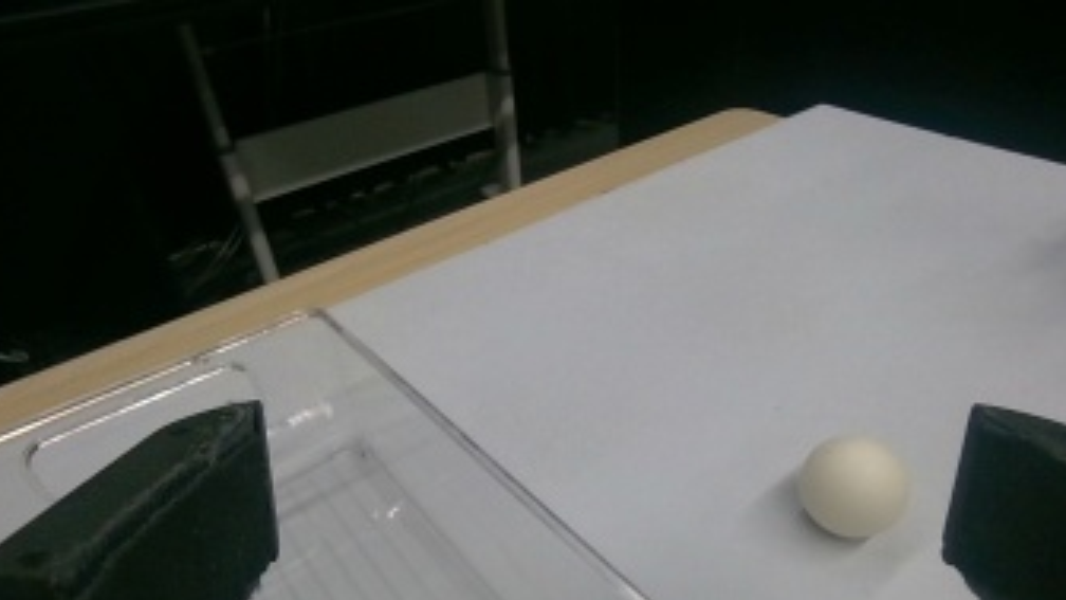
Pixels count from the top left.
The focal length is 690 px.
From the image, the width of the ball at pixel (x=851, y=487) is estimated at 3.9 cm.
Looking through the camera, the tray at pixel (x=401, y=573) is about 28.2 cm away.
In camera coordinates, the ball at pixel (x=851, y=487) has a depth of 25.9 cm.
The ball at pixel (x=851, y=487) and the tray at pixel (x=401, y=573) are 18.1 cm apart.
